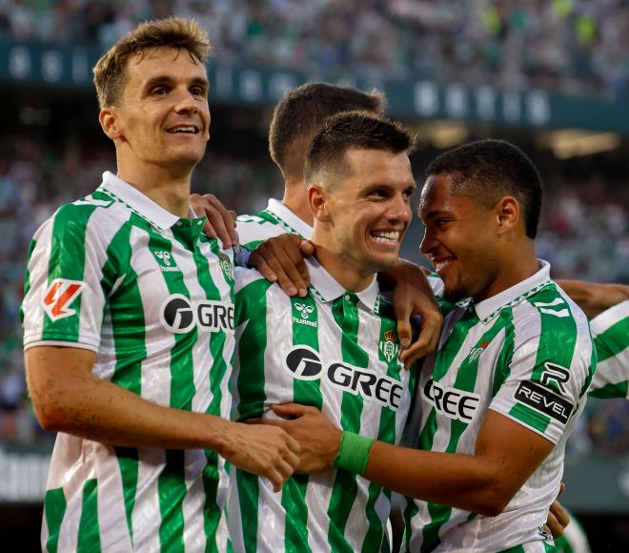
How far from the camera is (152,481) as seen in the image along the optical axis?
6.96m

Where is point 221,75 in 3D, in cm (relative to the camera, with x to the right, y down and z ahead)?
(-163, -352, 3775)

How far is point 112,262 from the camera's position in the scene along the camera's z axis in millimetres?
6879

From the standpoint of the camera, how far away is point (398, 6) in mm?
41656

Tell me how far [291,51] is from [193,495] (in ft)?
105

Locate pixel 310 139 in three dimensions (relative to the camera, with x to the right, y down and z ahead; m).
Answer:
(-0.02, -0.63, 9.88)

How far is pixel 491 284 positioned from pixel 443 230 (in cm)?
28

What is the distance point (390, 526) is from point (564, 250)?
105 ft

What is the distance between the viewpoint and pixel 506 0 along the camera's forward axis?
148 ft

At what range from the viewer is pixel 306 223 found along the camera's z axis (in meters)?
9.62

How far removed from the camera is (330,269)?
27.2 ft

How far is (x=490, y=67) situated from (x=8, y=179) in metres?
12.2

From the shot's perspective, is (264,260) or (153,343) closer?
(153,343)

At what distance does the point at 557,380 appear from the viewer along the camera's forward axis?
767cm

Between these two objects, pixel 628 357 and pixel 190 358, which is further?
pixel 628 357

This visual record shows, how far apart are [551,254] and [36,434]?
53.5ft

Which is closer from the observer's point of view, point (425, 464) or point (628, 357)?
point (425, 464)

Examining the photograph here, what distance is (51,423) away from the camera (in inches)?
255

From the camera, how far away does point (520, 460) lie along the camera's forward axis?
24.7 ft

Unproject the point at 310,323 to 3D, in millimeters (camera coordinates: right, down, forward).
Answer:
(-16, 176, 8039)

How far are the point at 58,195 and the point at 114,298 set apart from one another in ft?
92.9
